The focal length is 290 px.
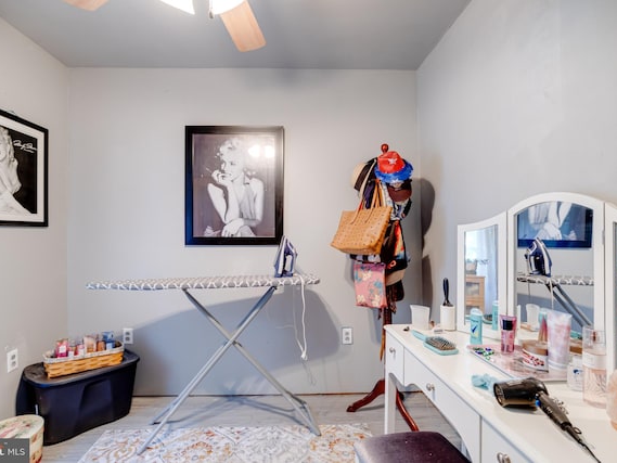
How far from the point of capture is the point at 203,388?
6.79 feet

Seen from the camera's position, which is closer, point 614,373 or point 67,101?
point 614,373

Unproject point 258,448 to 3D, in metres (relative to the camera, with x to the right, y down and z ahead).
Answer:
(-0.27, 1.18, 1.56)

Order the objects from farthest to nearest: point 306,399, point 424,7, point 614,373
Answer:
point 306,399
point 424,7
point 614,373

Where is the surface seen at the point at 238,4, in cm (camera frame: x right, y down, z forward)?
(-29, -93, 117)

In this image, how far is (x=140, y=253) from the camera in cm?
208

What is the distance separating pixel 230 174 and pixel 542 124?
69.3 inches

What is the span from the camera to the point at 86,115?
2.08 metres

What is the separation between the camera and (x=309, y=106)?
84.7 inches

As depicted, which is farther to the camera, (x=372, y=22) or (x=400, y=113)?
(x=400, y=113)

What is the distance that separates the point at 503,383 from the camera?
2.46 feet

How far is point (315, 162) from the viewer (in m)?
2.15

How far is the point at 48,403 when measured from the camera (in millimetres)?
1576

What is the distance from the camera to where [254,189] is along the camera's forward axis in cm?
210

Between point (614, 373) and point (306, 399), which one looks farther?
point (306, 399)

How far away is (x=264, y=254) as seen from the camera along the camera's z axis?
212 cm

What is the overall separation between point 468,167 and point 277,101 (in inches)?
54.3

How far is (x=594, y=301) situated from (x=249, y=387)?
1995mm

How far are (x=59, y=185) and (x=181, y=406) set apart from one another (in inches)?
69.8

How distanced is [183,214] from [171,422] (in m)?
1.35

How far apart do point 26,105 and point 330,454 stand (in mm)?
2750

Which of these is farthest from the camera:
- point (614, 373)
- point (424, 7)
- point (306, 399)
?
point (306, 399)

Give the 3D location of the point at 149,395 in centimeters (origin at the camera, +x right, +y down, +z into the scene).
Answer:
(-116, 119, 206)
